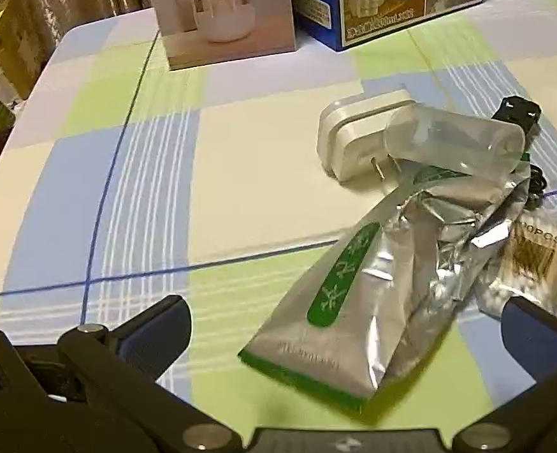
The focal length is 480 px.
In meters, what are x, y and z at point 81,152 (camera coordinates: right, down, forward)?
(-0.175, -0.062, 0.393)

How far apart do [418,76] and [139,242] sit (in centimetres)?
27.6

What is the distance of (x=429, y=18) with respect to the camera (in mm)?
469

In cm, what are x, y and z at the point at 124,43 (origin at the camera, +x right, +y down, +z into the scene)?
(-19.3, -21.6, 52.8)

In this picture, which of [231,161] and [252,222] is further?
[231,161]

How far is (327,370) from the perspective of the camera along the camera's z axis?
208 mm

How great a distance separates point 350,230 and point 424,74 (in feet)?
0.682

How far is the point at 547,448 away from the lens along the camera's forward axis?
0.053 m

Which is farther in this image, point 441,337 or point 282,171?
point 282,171

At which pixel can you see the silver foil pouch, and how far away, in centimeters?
[360,291], 22.2 centimeters

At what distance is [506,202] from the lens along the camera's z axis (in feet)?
0.853

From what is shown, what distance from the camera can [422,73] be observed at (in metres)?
0.403

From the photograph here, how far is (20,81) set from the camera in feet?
2.896

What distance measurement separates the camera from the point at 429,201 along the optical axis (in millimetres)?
247

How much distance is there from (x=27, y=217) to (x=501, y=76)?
0.429 metres

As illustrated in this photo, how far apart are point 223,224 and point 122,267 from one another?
7.4 cm

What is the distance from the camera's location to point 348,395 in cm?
19.6

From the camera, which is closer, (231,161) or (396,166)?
(396,166)
